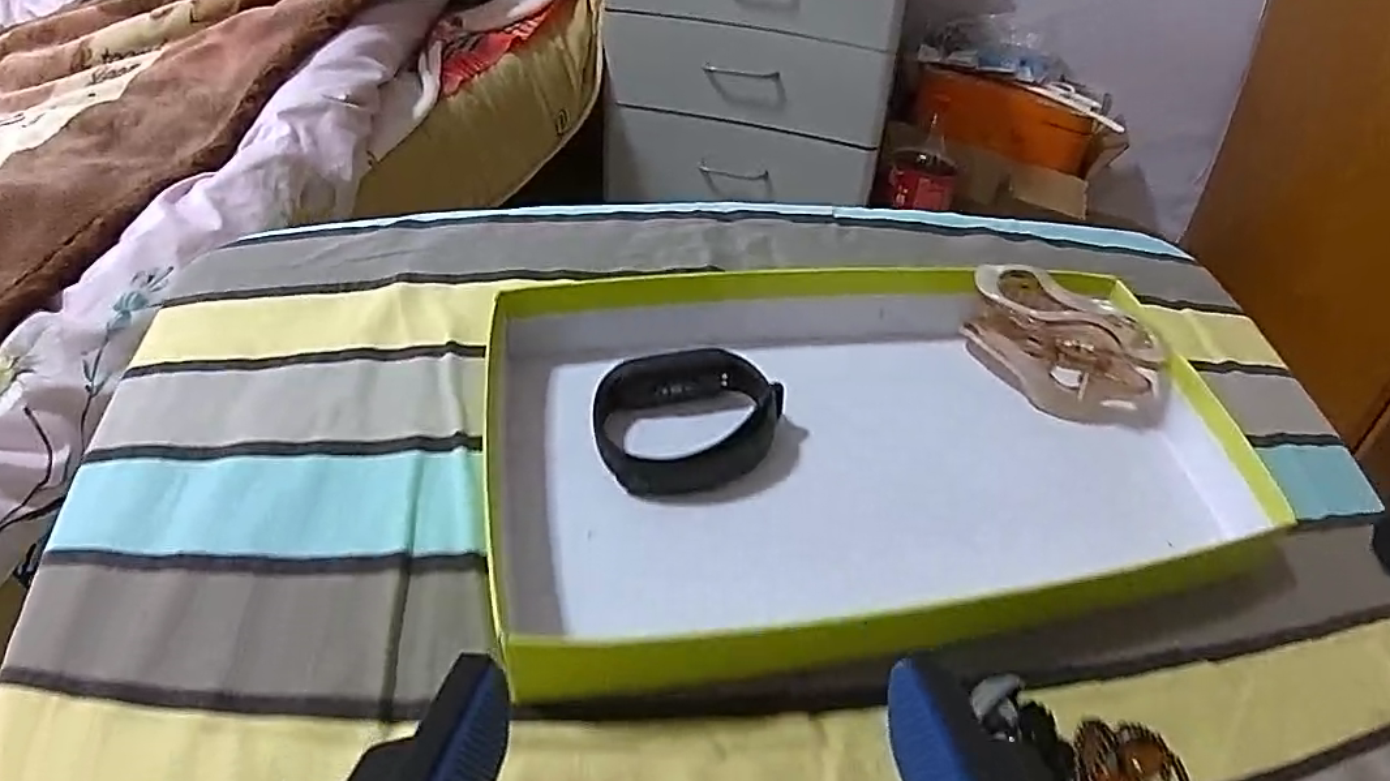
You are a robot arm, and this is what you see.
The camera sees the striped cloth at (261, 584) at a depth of 23 cm.
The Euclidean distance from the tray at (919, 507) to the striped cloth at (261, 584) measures 22 cm.
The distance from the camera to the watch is 28 cm.
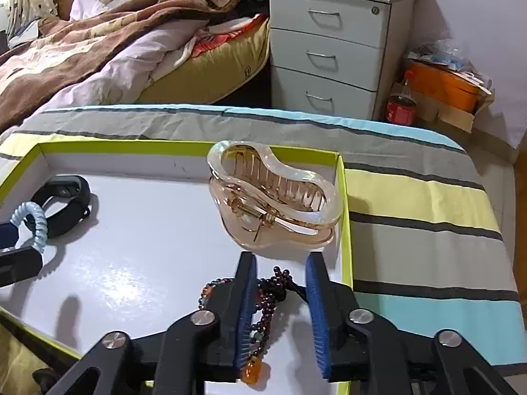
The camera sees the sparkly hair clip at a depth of 16 cm.
